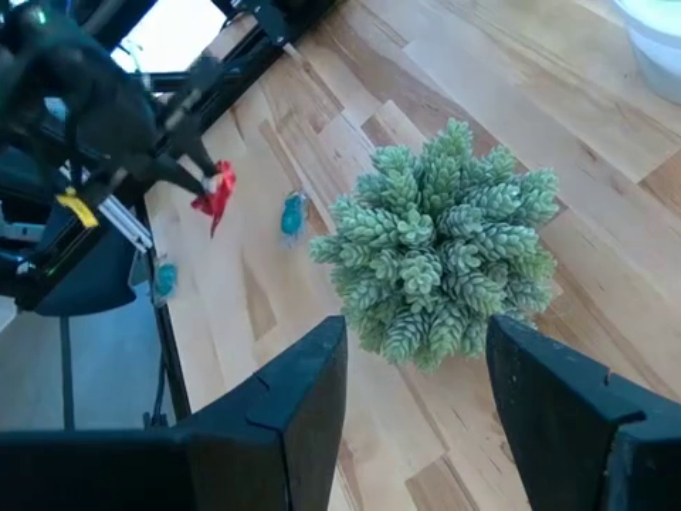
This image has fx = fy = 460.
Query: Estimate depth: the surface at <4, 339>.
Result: Approximately 293.1 centimeters.
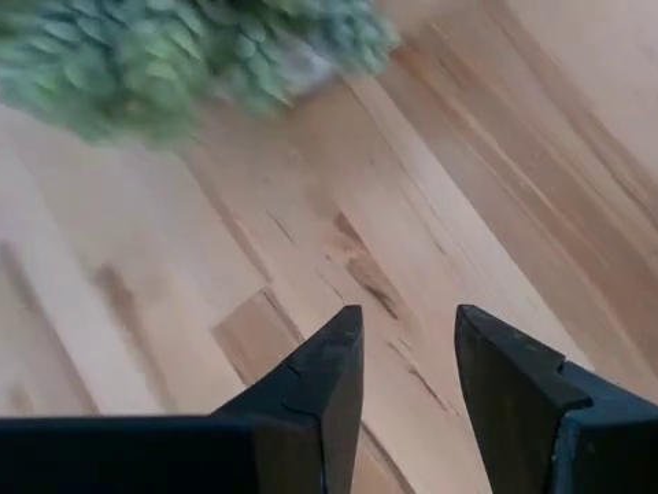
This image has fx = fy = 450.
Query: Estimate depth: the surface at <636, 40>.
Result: Approximately 14.0 centimeters.
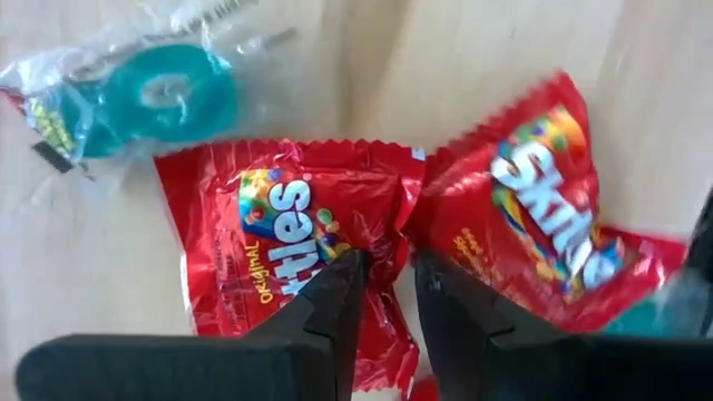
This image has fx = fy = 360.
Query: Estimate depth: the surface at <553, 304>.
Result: Approximately 10.2 centimeters.
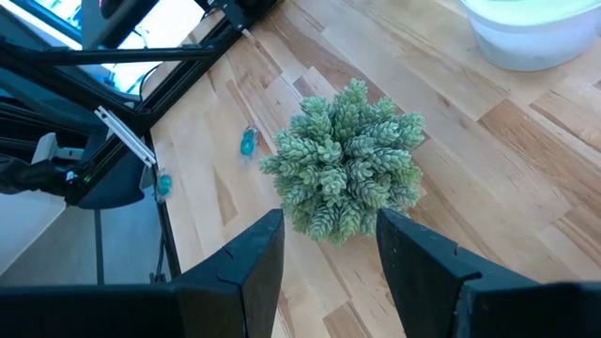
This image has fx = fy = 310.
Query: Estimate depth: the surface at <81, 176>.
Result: Approximately 73.0 centimeters.
